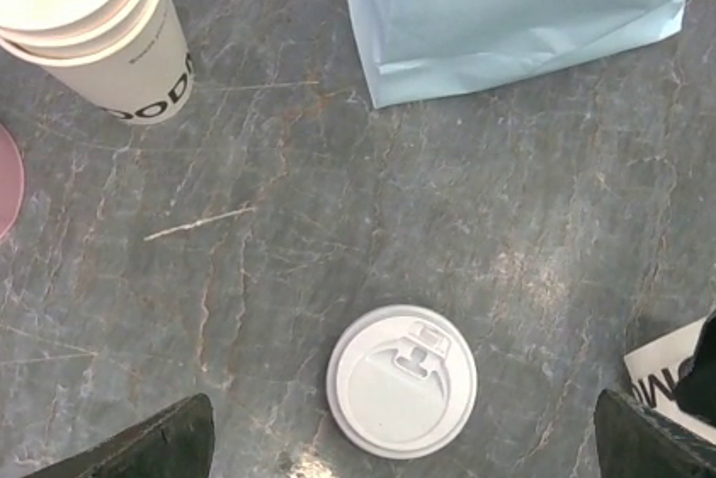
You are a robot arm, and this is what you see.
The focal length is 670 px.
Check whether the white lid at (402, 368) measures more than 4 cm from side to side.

yes

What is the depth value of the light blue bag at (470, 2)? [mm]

299 mm

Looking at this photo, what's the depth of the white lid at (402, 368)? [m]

0.388 m

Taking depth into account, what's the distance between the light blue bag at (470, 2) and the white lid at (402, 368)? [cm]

19.5 cm

